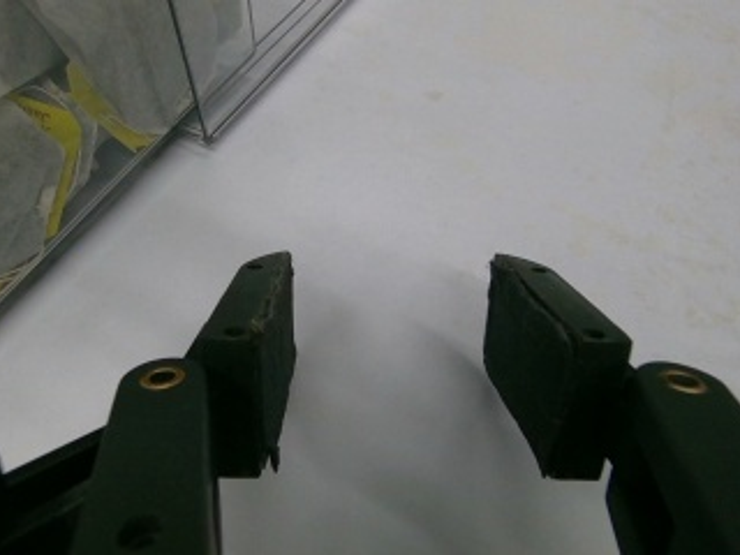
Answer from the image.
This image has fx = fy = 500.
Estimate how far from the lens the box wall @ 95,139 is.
4.5 inches.
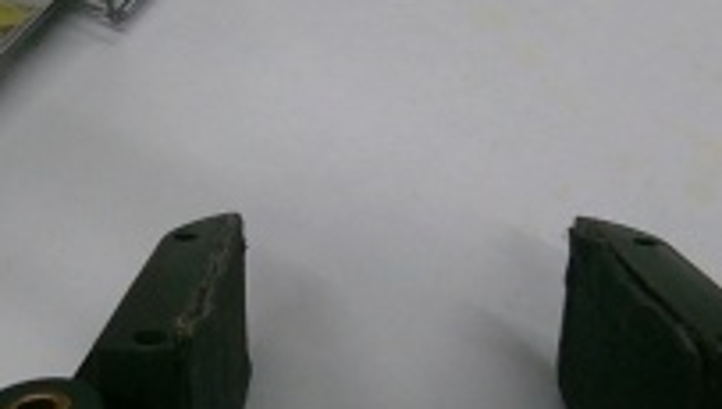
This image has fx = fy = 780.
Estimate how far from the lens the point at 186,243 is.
3.5 inches.
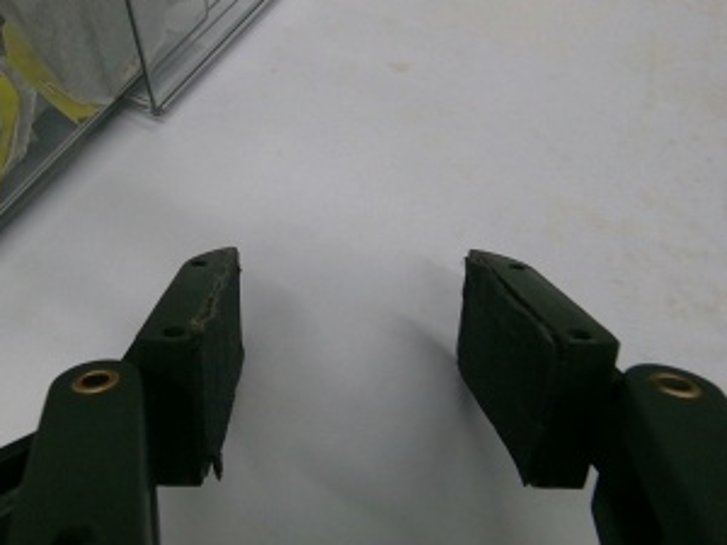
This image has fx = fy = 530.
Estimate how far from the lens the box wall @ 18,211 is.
4.6 inches.
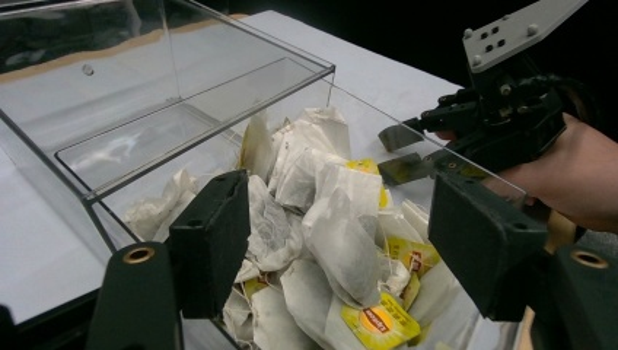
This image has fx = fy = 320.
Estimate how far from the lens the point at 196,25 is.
10.2 inches.
